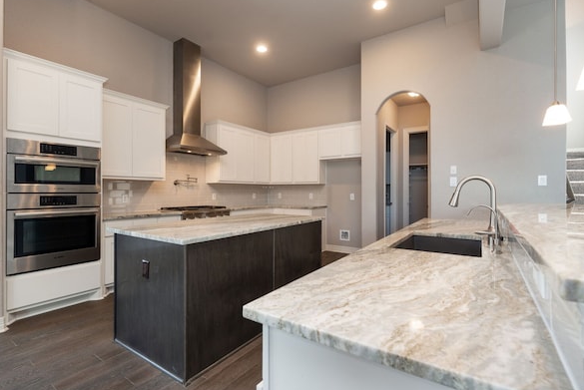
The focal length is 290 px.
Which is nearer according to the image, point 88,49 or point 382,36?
point 88,49

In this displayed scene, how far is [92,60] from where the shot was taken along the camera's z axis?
3.45 meters

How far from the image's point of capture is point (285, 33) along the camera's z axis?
409 cm

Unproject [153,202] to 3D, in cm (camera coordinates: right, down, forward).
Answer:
(-199, 11, 408)

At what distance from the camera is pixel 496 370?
510 millimetres

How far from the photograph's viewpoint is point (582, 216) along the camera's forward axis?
1181 mm

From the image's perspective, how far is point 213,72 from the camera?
502 cm

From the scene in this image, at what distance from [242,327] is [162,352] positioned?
1.81 ft

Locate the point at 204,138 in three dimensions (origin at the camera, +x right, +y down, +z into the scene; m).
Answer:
(-1.40, -0.90, 4.52)

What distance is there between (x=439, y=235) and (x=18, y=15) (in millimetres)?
4454

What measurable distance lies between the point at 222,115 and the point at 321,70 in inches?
81.3

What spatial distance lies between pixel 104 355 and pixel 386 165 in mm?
5248

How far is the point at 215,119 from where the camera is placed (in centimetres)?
509

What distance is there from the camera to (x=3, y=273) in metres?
2.38

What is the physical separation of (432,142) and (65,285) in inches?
175

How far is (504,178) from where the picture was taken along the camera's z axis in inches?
133

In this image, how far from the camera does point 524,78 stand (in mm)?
3284

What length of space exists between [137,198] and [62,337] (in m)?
1.98

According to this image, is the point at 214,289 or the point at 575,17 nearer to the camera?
the point at 214,289

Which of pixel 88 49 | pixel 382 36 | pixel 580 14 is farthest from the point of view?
pixel 580 14

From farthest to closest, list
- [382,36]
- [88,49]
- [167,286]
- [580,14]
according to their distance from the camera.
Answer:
1. [580,14]
2. [382,36]
3. [88,49]
4. [167,286]

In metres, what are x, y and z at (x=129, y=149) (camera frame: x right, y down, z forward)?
(-2.00, -0.56, 3.48)

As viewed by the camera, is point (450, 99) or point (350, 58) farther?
point (350, 58)
